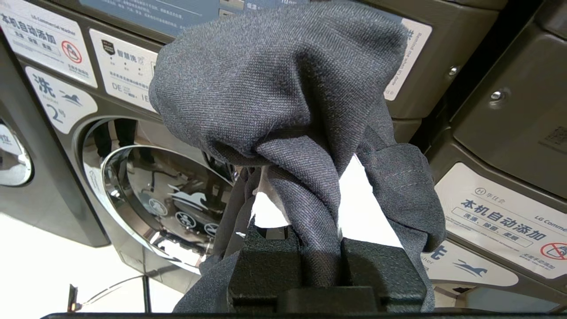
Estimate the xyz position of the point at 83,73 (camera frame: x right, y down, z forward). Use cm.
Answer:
(-31.0, -13.0, 43.6)

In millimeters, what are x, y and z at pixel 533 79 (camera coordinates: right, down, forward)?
(230, -72, 261)

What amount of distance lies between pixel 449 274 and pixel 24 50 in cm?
76.6

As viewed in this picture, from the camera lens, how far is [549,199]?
31.2 centimetres

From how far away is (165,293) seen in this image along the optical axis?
104.8 cm

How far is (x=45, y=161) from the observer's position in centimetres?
73.6

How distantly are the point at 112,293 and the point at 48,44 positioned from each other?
0.93 meters

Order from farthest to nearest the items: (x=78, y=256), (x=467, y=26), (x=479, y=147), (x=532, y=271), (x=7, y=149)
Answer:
(x=78, y=256) > (x=7, y=149) > (x=532, y=271) > (x=479, y=147) > (x=467, y=26)

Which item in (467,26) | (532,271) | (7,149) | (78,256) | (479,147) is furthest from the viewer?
(78,256)

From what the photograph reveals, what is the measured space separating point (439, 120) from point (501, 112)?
88 millimetres

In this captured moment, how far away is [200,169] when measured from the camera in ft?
1.76

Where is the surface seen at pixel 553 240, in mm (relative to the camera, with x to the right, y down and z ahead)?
(326, 101, 341)

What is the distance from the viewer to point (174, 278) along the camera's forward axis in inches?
37.86

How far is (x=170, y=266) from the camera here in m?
0.90

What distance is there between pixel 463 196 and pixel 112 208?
767 millimetres

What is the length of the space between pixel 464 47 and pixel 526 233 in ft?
0.81

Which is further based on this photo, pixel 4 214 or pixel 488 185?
pixel 4 214

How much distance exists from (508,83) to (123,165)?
66.0 centimetres

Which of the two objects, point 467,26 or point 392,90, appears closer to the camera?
point 467,26

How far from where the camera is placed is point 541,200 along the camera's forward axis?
316 millimetres

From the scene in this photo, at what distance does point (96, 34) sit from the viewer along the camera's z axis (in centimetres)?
37.3

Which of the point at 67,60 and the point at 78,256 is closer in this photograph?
the point at 67,60

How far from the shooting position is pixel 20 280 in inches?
38.73
